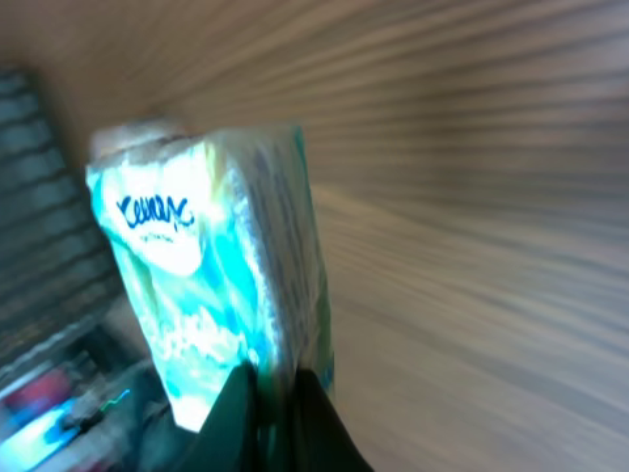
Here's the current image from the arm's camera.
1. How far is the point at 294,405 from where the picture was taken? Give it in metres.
0.084 metres
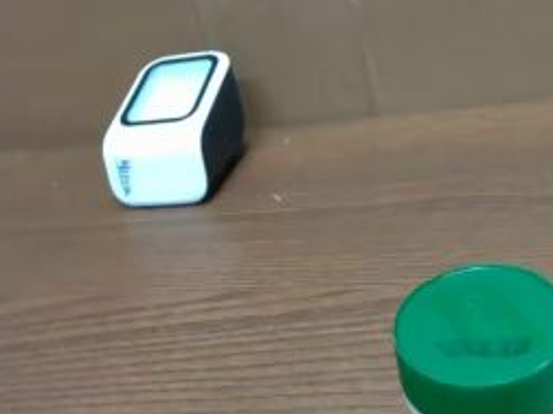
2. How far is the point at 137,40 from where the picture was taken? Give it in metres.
0.703 metres
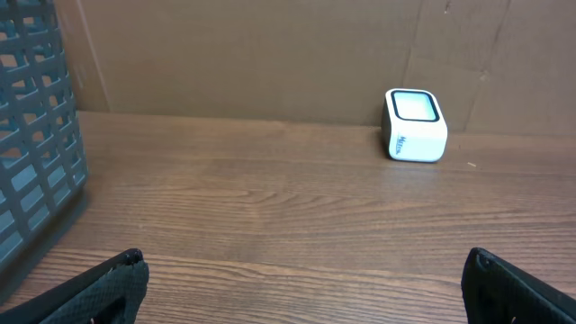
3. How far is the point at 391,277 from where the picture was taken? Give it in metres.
0.290 metres
